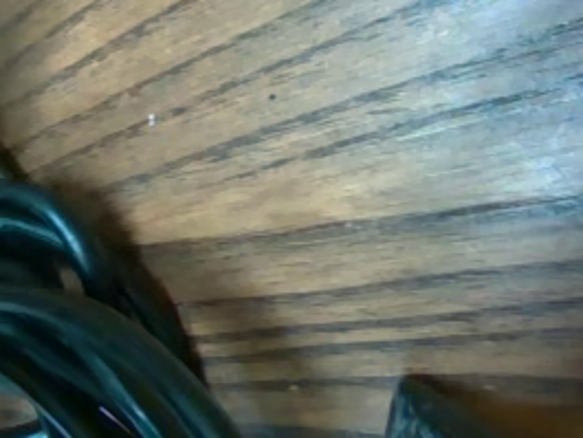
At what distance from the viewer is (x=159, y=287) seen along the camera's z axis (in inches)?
4.73

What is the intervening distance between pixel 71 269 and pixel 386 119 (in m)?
0.06

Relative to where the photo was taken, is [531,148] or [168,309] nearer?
[531,148]

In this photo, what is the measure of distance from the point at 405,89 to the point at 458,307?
2.9cm

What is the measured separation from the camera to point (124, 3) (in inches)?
4.37

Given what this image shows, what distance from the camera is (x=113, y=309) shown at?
0.354 feet

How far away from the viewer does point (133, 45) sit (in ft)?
0.37

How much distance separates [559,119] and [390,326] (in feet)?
0.11

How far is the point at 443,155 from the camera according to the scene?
9.3cm

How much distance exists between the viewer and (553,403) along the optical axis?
9.5 cm

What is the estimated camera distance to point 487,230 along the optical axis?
0.09 m

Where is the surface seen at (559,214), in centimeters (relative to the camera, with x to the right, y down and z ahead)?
(3.0, -0.1, 8.9)

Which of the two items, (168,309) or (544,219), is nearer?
(544,219)

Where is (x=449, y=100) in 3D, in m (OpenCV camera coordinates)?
(0.019, -0.015, 0.091)

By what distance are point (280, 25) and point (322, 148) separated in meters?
0.02

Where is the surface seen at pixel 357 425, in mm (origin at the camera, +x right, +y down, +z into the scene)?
(9, 29, 108)

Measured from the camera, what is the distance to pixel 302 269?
10.6 centimetres

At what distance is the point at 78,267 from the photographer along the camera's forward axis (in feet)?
0.38

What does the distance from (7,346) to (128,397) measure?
0.081 ft
